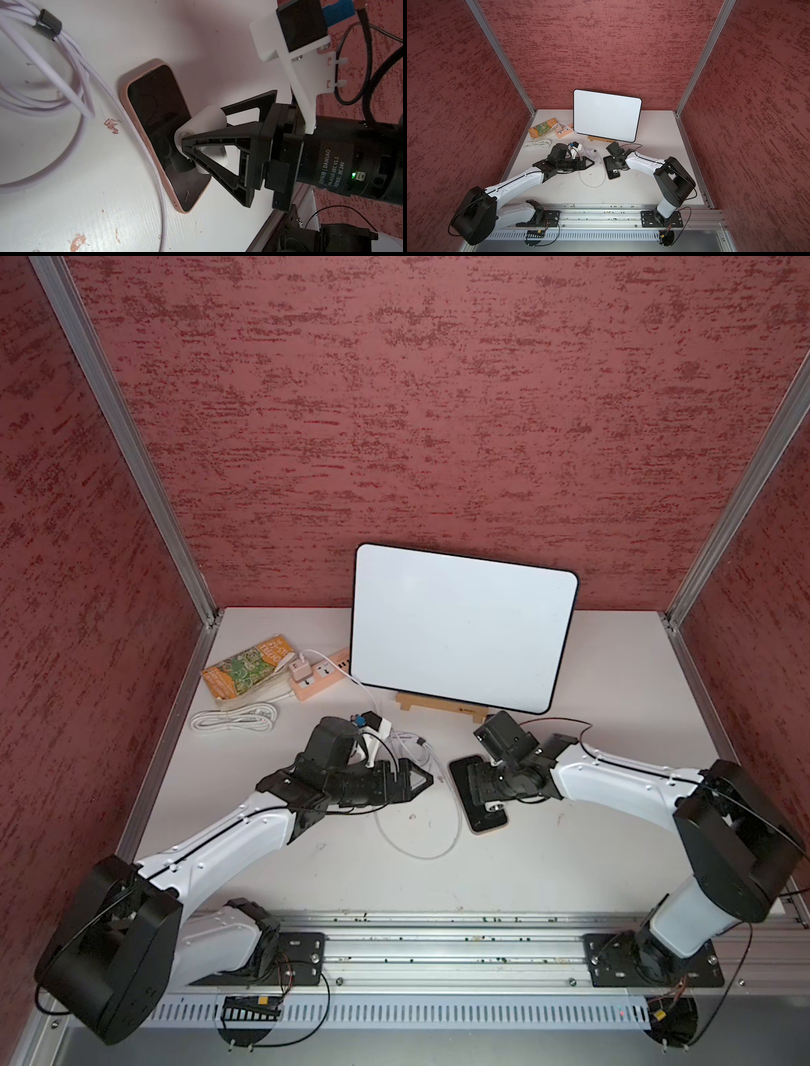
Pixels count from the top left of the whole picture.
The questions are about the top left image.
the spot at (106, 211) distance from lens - 17.4 centimeters.
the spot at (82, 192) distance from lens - 16.0 centimeters.
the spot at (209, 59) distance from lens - 32.8 centimeters.
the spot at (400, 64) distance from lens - 57.0 centimeters.
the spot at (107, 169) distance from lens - 18.0 centimeters.
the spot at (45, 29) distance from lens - 14.0 centimeters.
